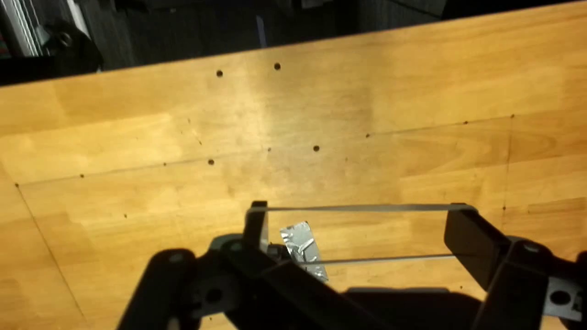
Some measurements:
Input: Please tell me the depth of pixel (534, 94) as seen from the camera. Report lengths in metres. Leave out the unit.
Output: 0.483
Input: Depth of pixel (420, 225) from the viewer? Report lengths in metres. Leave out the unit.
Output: 0.561
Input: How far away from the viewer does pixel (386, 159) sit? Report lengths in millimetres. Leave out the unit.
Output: 517
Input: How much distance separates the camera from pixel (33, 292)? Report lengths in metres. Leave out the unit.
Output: 0.597
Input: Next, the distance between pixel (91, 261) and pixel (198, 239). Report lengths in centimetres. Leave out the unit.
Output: 19.1
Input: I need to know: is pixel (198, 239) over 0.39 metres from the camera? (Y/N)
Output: Y
